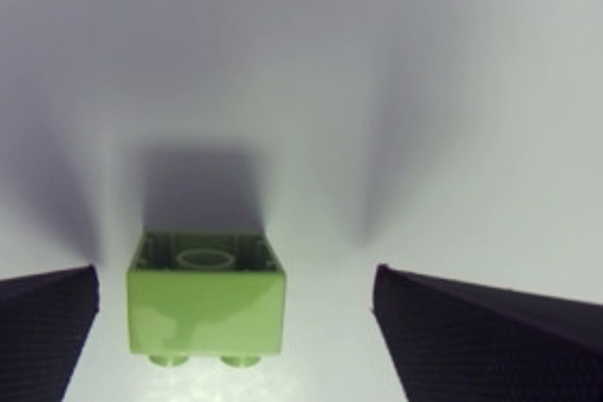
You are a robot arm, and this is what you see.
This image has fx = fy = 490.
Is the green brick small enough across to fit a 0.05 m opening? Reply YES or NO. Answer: YES
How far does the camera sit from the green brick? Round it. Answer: Estimated at 0.09 m.
